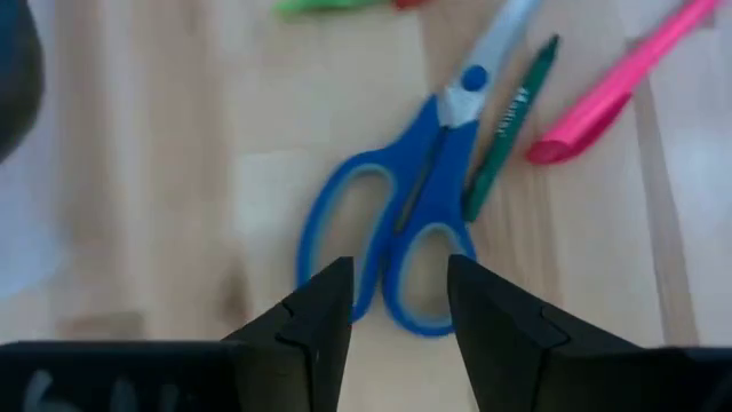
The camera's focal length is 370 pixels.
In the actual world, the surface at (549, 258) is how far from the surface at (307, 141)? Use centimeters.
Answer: 11.5 centimeters
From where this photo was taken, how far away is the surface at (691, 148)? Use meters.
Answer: 0.163 meters
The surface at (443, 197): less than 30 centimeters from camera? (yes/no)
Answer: yes
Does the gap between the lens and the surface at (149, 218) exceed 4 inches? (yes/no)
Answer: yes
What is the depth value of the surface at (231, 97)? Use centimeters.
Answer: 15.4 centimeters
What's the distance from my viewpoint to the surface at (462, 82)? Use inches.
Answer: 6.1 inches
